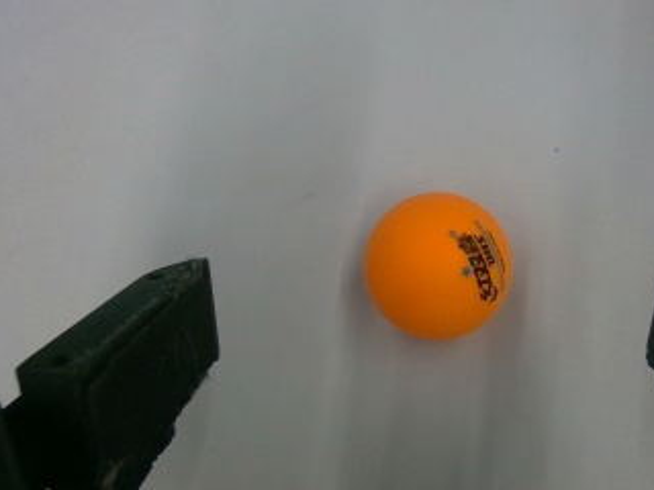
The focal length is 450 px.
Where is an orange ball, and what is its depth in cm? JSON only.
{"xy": [438, 258], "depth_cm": 10.6}
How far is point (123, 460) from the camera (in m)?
0.060
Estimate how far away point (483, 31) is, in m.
0.161
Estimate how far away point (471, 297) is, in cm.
10.7
